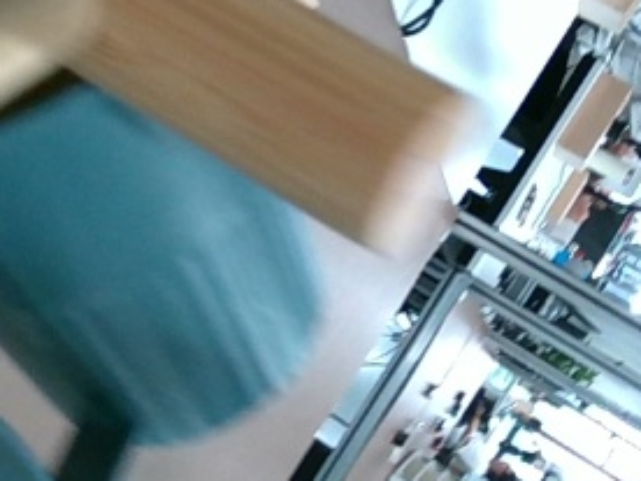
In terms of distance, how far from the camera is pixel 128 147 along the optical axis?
14.1 cm

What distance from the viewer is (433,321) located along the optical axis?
7.603 feet

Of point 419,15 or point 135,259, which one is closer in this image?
point 135,259

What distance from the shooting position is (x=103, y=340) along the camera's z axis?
6.45 inches

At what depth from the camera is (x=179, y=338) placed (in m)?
0.166

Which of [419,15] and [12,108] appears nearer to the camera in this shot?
[12,108]

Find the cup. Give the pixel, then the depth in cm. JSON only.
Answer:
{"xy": [101, 289], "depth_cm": 15.5}

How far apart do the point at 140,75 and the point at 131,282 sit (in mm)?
49

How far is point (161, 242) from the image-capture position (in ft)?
0.499

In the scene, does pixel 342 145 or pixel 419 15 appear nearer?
pixel 342 145

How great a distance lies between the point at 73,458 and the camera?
0.601 ft

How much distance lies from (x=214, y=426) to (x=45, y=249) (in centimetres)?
5.7

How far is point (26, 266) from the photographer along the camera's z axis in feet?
0.501

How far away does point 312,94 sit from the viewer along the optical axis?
11.0cm

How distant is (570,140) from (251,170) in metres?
2.484

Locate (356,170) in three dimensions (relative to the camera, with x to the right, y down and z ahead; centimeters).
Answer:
(0.4, -0.8, 10.8)

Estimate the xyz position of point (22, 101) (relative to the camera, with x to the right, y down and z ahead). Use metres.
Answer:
(-0.043, -0.020, 0.133)

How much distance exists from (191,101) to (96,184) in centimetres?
3.5
